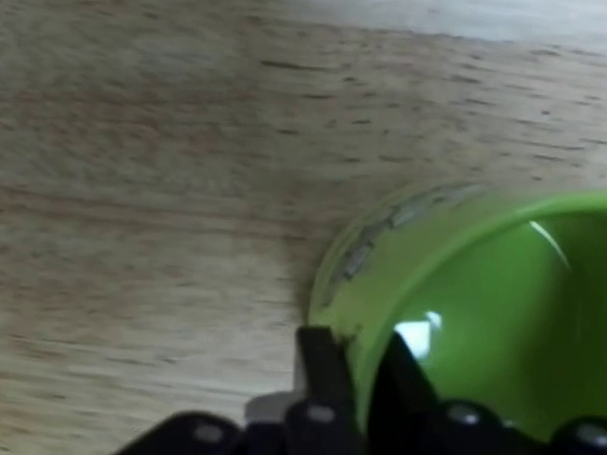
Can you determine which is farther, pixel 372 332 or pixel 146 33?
pixel 146 33

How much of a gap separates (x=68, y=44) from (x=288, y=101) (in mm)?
66

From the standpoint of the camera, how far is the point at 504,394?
23.4 centimetres

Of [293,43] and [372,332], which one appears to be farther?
[293,43]

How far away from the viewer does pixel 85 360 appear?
23.7 cm

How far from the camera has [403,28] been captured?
9.19 inches

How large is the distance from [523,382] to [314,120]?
0.10 metres

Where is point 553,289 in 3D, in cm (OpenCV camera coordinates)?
(6.9, 1.8, 23.0)

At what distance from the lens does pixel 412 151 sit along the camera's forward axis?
23.6 cm

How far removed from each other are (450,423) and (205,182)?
0.415ft

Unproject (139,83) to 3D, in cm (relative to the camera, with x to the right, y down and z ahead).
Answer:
(-4.8, -4.2, 23.1)

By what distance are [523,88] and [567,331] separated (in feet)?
0.23

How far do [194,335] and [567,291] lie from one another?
107mm

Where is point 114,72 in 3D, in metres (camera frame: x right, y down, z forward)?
(-0.055, -0.045, 0.231)

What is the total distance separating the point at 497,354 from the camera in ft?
0.77

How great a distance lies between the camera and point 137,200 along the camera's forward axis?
0.23m

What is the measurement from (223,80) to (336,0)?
0.127ft

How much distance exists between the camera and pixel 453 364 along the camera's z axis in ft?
0.77

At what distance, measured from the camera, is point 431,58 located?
234 mm

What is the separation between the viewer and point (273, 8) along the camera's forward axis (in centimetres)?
23.1
